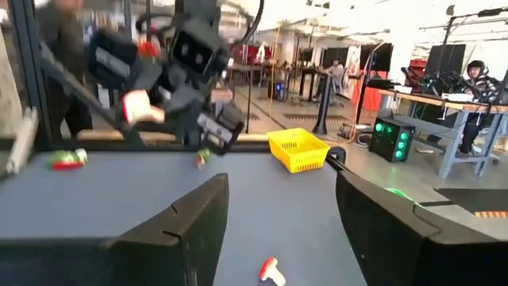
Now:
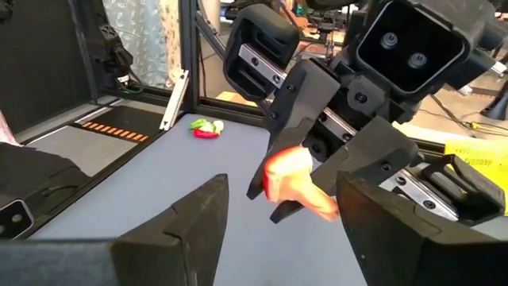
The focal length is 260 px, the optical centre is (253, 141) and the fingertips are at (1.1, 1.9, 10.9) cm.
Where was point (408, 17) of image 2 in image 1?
[188, 38]
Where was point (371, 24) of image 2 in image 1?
[175, 40]
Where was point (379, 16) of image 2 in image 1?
[177, 36]
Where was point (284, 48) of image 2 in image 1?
[128, 50]
